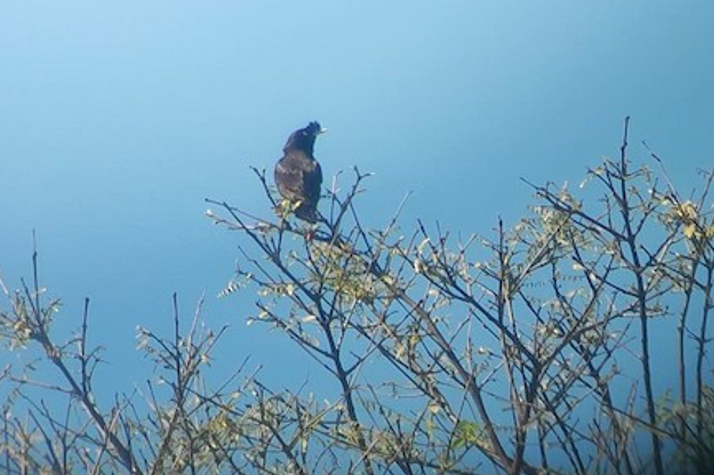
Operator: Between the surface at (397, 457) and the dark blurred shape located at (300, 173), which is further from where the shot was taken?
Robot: The dark blurred shape located at (300, 173).
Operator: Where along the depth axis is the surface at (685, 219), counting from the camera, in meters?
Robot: 1.193m.
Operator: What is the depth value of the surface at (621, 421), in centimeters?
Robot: 117.1cm.
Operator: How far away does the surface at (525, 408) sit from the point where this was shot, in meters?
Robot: 1.203m.
